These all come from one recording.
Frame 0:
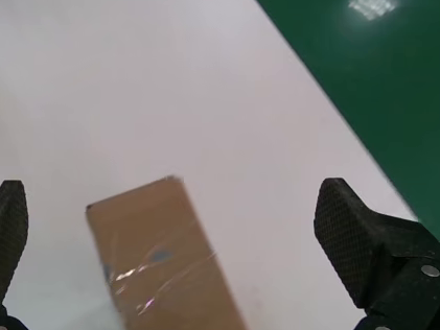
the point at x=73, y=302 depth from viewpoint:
42.9 cm
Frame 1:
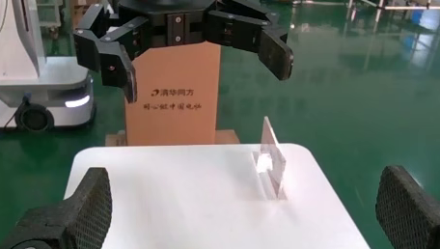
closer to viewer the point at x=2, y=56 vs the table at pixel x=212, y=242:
the table at pixel x=212, y=242
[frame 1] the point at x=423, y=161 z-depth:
246.6 cm
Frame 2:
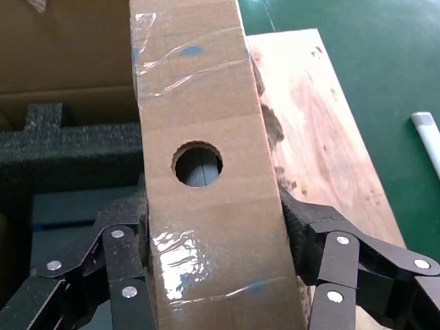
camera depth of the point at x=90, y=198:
44.6 cm
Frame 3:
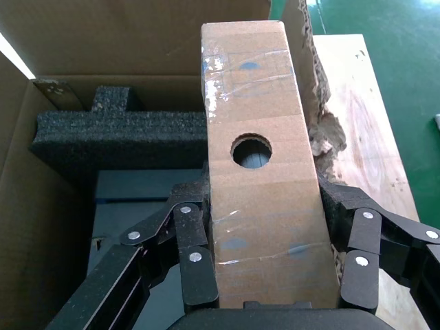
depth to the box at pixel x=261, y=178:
13.6 cm
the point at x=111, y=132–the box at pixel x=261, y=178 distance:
26.3 cm
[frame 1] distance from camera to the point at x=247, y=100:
319.5 cm
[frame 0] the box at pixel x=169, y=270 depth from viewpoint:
20.8 cm
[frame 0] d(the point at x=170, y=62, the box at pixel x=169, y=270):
40.7 cm
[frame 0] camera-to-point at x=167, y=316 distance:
19.9 cm
